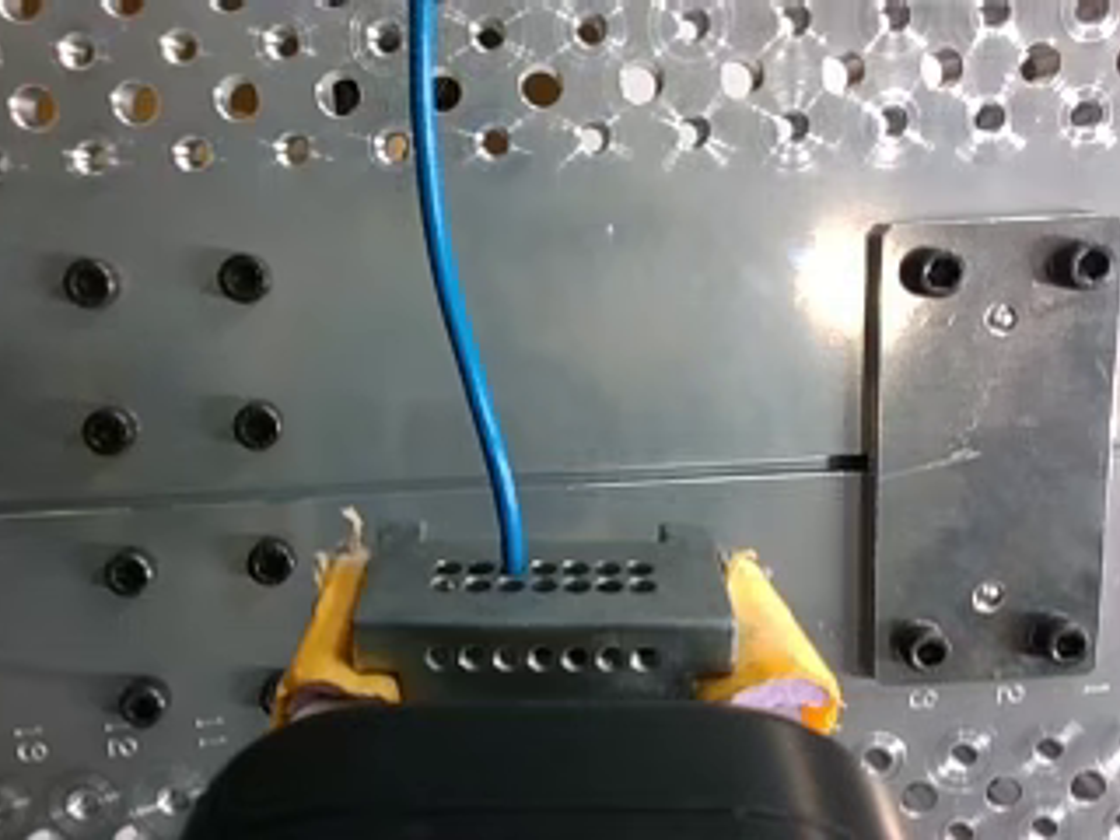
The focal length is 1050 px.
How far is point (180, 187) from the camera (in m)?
0.212
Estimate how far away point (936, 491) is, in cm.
22.6
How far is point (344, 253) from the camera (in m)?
0.216
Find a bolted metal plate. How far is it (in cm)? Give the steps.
Position in the image: (992, 442)
Edges: (994, 218), (994, 677)
Span in pixels = 677 - 218 = 459 px
True span ≈ 9.9 cm
Distance = focal length × true span / span in pixels = 1050 × 9.9 / 459 = 22.6 cm
